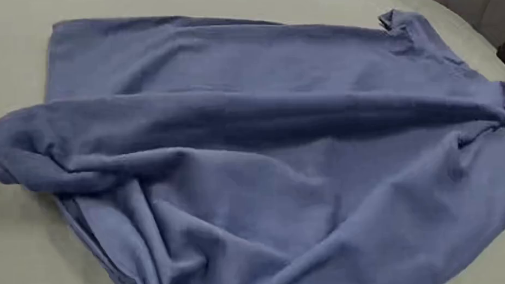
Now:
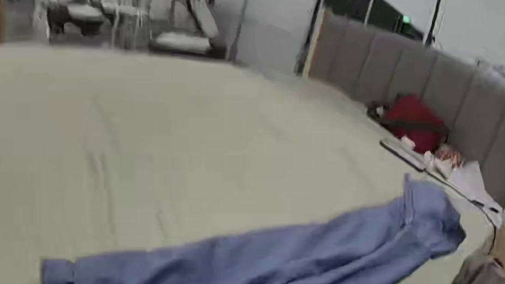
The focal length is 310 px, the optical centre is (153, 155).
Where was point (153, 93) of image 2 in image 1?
out of view
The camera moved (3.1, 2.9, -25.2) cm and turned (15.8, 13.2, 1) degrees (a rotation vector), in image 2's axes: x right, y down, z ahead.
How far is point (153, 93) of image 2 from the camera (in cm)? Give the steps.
Match in image 1: out of view, so can't triangulate
Estimated depth ~ 73.3 cm
